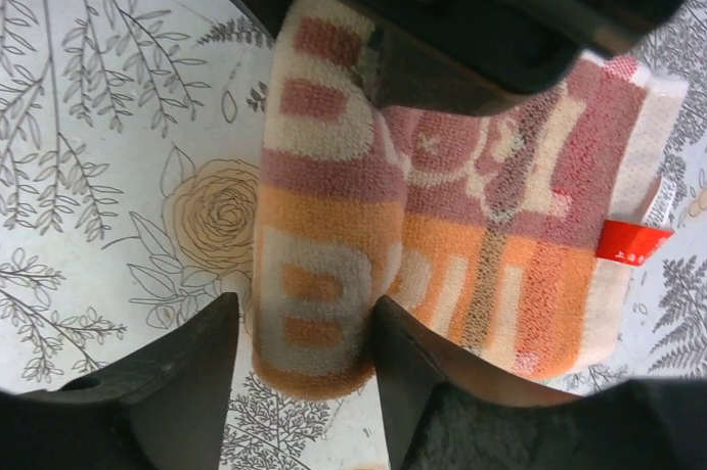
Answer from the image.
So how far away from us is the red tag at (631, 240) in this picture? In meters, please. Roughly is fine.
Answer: 0.16 m
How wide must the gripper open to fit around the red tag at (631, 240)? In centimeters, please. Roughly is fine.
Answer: 2 cm
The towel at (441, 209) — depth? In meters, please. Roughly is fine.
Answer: 0.15 m
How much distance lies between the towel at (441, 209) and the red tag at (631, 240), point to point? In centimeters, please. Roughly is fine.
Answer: 8 cm
